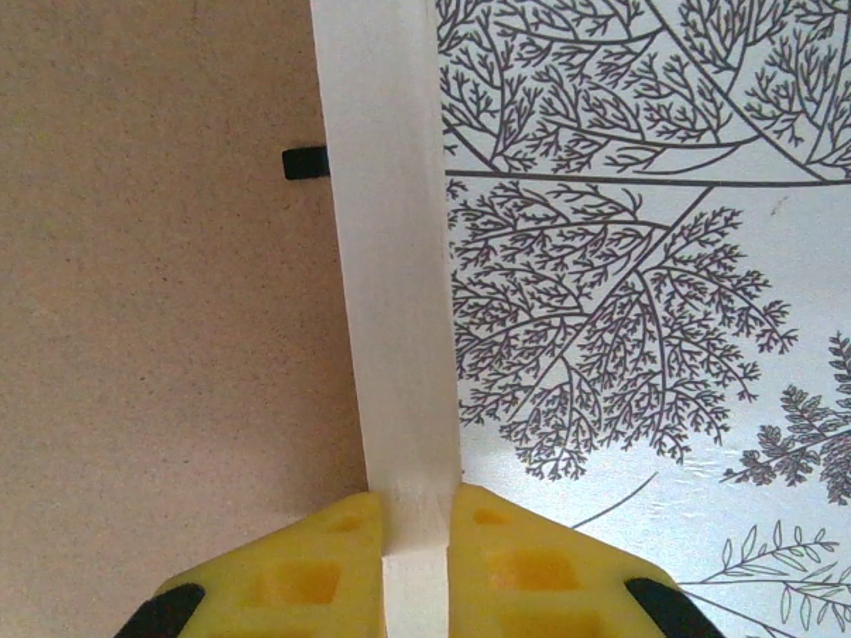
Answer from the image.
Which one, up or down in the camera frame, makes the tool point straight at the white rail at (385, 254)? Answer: Up
